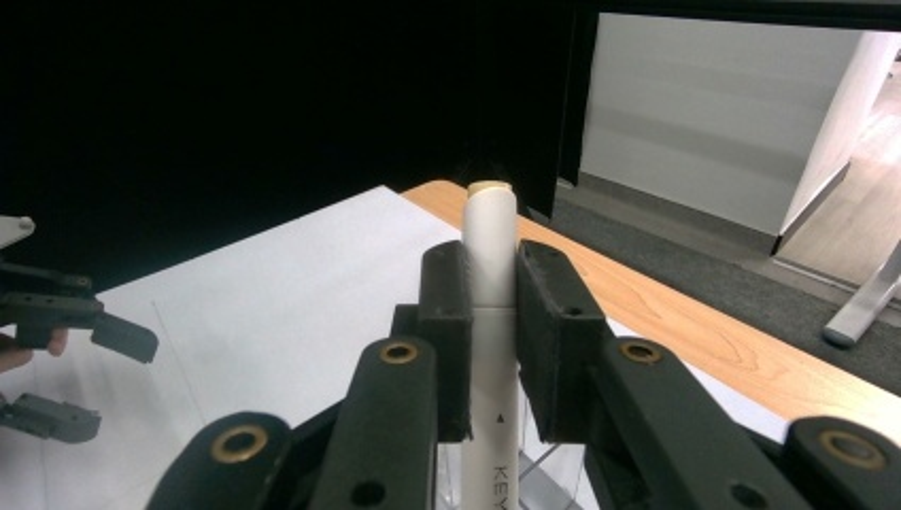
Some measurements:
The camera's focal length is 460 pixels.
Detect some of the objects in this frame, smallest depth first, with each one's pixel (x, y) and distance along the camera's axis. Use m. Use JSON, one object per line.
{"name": "white paper sheet", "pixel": [279, 321], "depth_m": 0.409}
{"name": "metal furniture leg", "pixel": [878, 290], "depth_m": 1.289}

